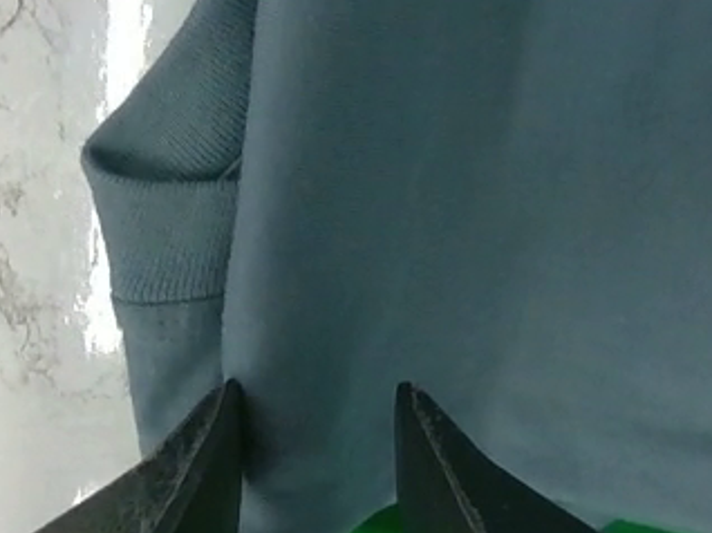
The camera sees pixel (x=21, y=475) at a depth of 10.3 in.
The actual distance between pixel (x=21, y=475) and the t-shirt at (x=623, y=155) is close to 7.7 in.
Of the pair pixel (x=144, y=50) and pixel (x=413, y=236), the one farther out is pixel (x=144, y=50).
Along the camera's viewing axis, the t-shirt at (x=623, y=155) is 7.0 in out.
Comparing pixel (x=596, y=325) with pixel (x=213, y=88), the nearer to the camera is pixel (x=213, y=88).
Measured from the camera, pixel (x=303, y=25) is 5.0 in away.
The estimated distance from pixel (x=413, y=236) to pixel (x=144, y=50) is 3.3 in.
Measured from the camera, pixel (x=21, y=451) is 10.1 in away.
